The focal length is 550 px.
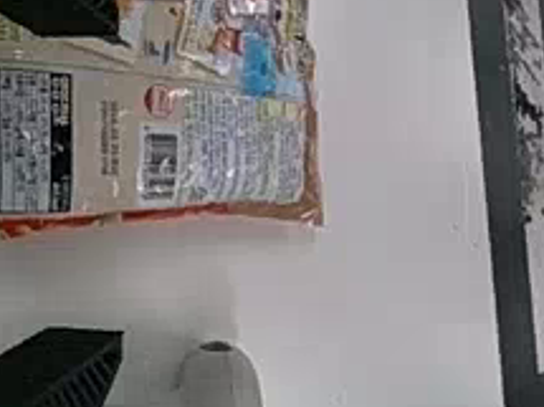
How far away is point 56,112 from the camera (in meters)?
0.24

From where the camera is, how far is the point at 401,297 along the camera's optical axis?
1.450ft

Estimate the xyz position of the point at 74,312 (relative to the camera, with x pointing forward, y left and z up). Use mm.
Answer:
(279, 95, -53)

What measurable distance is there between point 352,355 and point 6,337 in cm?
23.1

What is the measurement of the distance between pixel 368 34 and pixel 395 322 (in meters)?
0.24

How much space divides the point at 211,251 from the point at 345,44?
21.1 centimetres

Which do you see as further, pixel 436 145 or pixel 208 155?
pixel 436 145

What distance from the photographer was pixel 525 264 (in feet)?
7.16

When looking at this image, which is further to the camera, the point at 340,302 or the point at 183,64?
the point at 340,302

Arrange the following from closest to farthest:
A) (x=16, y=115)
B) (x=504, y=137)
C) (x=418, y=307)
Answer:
1. (x=16, y=115)
2. (x=418, y=307)
3. (x=504, y=137)

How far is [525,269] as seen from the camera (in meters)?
2.18

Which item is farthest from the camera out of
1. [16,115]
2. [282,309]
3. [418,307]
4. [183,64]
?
[418,307]

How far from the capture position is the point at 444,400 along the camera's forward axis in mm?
466

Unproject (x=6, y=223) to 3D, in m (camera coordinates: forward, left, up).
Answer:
(0.237, 0.108, -0.008)

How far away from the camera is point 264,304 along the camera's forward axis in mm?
353

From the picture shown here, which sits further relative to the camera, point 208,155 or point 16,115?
point 208,155

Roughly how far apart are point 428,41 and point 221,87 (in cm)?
30.9

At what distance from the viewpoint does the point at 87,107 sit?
0.24 metres

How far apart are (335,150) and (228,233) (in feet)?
0.39

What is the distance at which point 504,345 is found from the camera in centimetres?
200.4

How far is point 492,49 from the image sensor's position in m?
2.21

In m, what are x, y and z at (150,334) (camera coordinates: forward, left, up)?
(0.302, 0.064, -0.070)

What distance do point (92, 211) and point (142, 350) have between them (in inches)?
3.46
